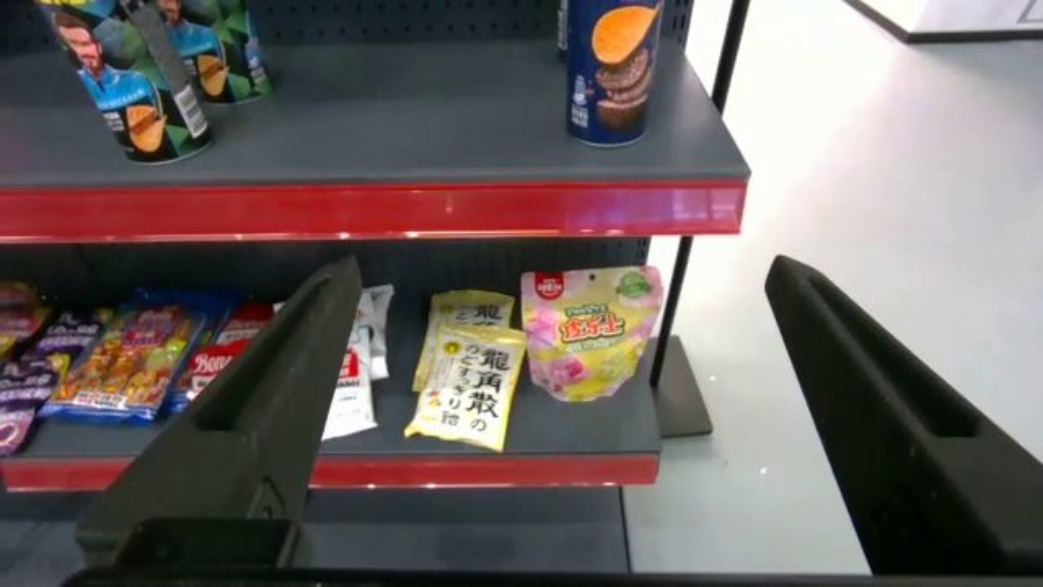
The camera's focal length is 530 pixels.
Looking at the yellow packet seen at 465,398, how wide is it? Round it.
0.12 m
